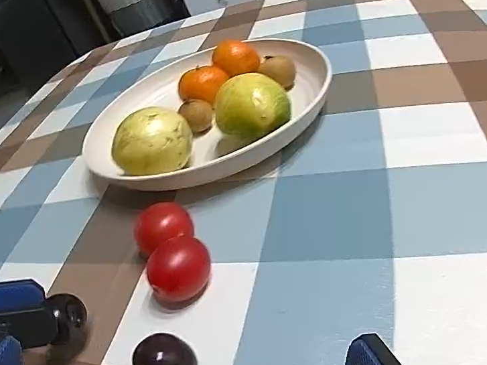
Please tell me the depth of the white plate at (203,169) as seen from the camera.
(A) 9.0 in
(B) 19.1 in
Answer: A
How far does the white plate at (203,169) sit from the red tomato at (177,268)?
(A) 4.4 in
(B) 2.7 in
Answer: B
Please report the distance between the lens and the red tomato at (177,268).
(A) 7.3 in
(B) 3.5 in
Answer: A
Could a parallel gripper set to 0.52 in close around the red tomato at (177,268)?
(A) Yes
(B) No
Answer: B
